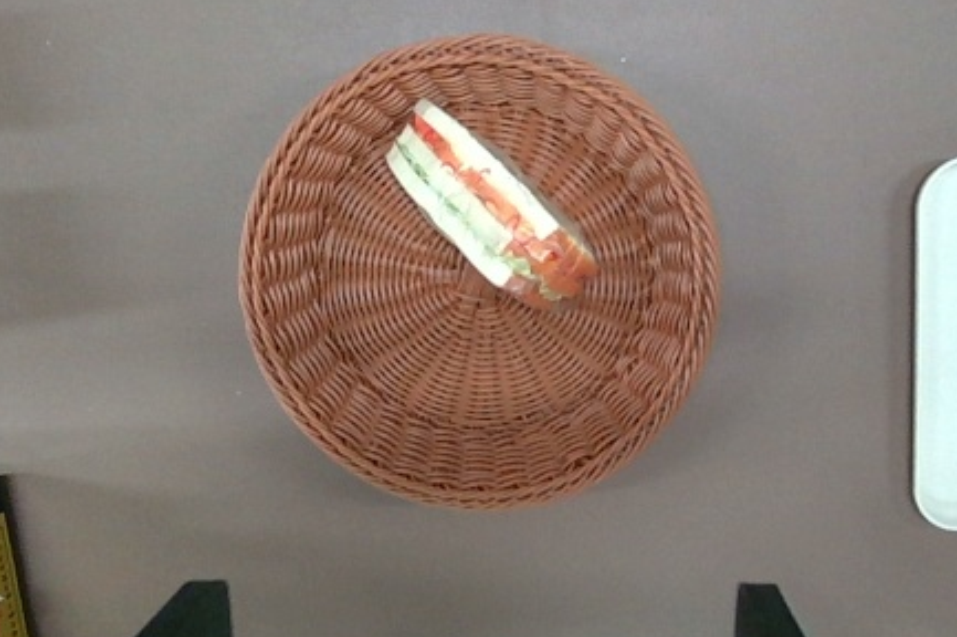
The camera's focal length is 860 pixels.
From this vantage point, how far off is the basket? Roughly is fine. Tell me briefly.
=> Around 23 inches.
Would you say the sandwich is wider than 3 inches?
=> no
Measure the width of the basket from the image. Roughly is fine. Tell me briefly.
=> Looks like 11 inches.
Estimate depth: the sandwich. Roughly is fine. Tell me briefly.
=> Around 18 inches.
